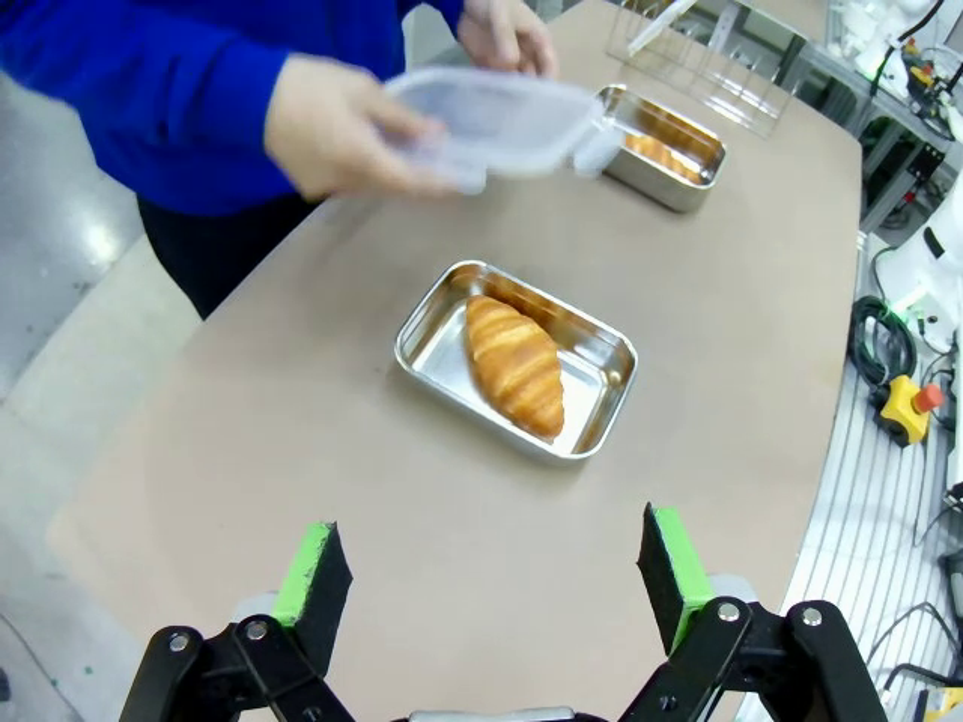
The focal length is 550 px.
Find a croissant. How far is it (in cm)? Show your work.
Pixel: (513, 354)
Edges: (473, 370), (560, 364)
Size in pixels = √((560 - 473)² + (370 - 364)²) = 87 px
Real size ≈ 7.4 cm
Distance = focal length × real size / size in pixels = 550 × 7.4 / 87 = 46.8 cm
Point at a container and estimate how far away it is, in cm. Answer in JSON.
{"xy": [670, 158], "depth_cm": 62.1}
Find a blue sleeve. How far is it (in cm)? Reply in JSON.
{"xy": [158, 75], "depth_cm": 30.2}
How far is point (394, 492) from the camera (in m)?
0.432
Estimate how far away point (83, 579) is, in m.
0.358
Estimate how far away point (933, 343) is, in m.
0.726
